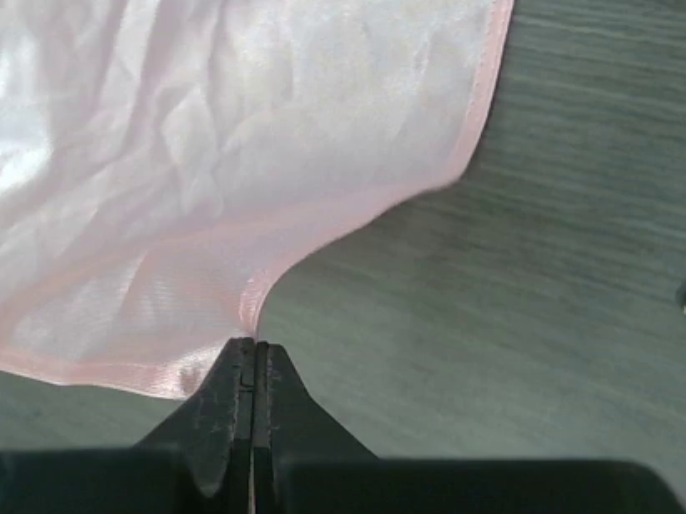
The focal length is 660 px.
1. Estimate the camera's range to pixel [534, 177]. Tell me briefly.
21.2 cm.
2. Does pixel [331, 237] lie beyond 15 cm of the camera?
Yes.
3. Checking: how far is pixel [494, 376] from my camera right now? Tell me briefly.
Pixel [494, 376] sits about 22.4 cm away.
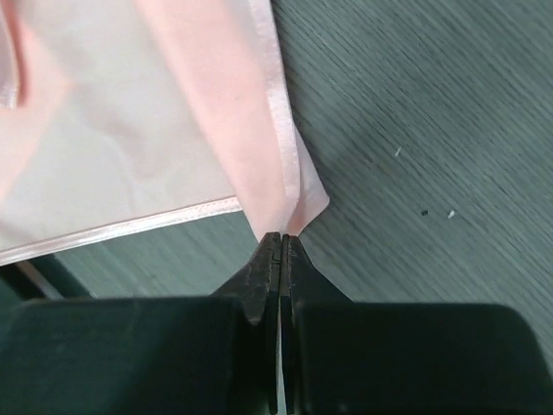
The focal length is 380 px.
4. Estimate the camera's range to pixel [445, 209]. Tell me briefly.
15.7 cm.
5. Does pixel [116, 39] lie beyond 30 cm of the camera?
No.
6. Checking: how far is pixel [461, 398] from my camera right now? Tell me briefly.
Pixel [461, 398] sits about 3.0 cm away.
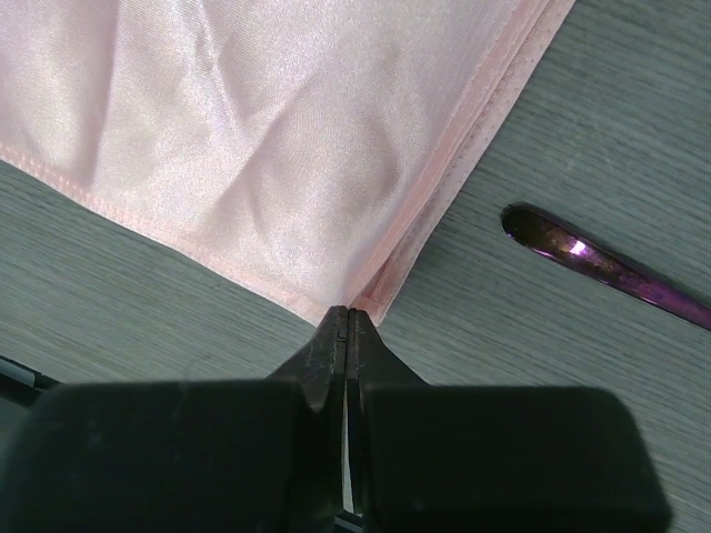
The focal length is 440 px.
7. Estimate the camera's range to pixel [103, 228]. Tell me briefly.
17.2 cm.
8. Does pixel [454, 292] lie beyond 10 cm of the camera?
Yes.
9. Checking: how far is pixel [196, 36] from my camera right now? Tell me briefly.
Pixel [196, 36] sits about 12.4 cm away.
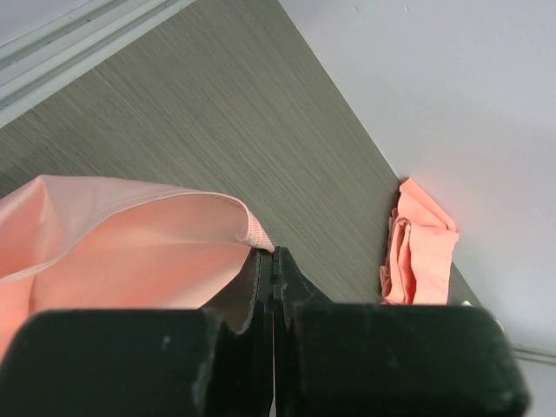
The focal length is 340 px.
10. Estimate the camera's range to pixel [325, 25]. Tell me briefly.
56.6 cm.
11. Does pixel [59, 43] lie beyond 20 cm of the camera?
Yes.
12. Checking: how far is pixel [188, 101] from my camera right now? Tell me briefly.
Pixel [188, 101] sits about 44.3 cm away.
